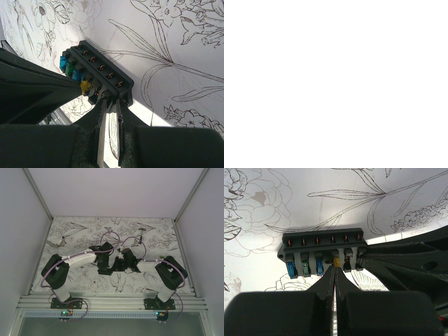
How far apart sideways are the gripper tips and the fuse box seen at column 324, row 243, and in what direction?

Left by 0.7 cm.

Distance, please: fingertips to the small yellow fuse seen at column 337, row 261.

Roughly 1.1 cm.

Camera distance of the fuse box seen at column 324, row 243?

Roughly 15.1 cm.

